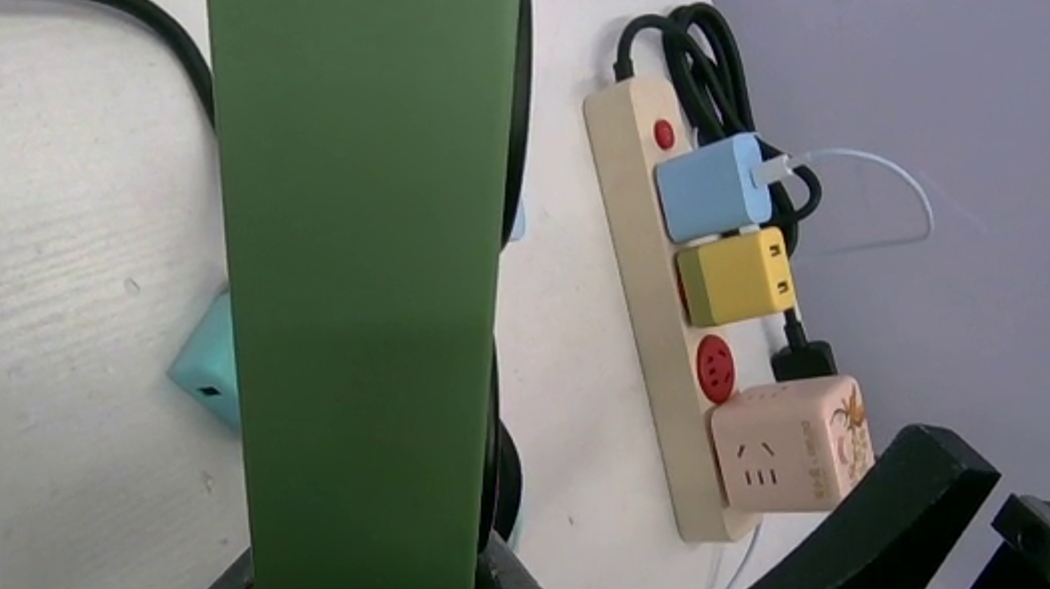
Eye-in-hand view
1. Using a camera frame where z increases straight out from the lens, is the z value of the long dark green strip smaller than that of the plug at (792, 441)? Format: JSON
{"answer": "yes"}
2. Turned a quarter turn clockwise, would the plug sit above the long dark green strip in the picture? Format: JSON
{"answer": "no"}
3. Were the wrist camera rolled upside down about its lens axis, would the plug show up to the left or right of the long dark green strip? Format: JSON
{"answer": "left"}
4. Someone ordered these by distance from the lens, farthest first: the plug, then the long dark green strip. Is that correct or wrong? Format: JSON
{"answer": "correct"}
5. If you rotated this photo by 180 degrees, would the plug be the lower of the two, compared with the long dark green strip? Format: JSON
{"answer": "no"}
